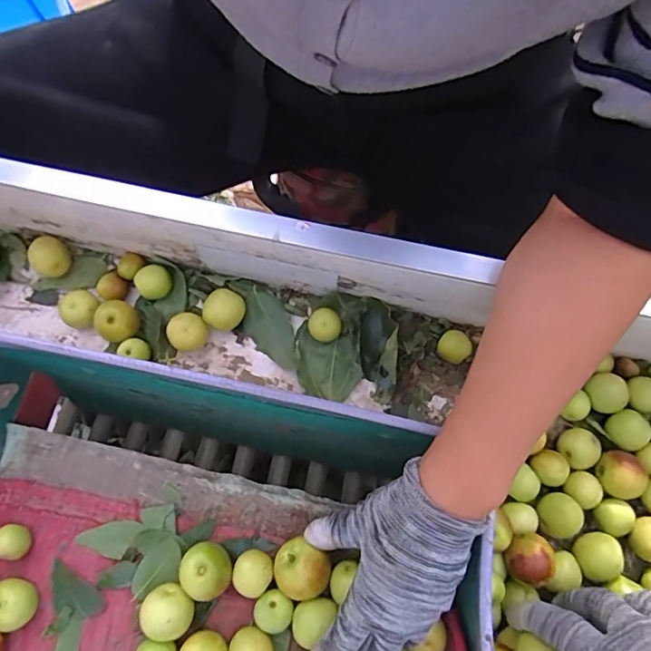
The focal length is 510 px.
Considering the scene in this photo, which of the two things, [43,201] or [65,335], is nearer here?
[43,201]

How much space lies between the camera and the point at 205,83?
441mm

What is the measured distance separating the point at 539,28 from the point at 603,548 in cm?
36.6

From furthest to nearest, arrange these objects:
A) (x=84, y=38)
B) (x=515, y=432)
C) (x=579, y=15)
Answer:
(x=84, y=38)
(x=515, y=432)
(x=579, y=15)

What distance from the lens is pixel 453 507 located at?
29.9cm

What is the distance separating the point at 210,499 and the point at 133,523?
2.43 inches

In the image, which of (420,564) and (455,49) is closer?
(455,49)

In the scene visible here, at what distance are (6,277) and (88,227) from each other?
0.114 meters

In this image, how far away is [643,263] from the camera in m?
0.298

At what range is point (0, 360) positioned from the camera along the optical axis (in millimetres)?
404

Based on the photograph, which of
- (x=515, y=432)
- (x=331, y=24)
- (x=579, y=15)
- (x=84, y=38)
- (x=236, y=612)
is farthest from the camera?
(x=84, y=38)

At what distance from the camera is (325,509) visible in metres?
0.419

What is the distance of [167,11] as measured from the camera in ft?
1.446

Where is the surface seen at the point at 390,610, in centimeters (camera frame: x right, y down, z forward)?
(3.9, 17.2, 30.8)

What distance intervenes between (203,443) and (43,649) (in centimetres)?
20.6

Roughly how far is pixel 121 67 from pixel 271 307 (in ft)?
0.796

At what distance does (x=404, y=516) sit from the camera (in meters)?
0.311

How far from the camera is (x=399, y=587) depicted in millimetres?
305

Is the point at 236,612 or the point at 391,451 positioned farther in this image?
the point at 391,451

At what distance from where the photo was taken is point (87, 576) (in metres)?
0.391

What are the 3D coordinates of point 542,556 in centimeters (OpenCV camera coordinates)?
(15.8, 16.8, 37.1)

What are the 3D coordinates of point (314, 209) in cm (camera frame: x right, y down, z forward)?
(-1.5, -15.0, 66.1)

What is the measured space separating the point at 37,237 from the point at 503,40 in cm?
40.3
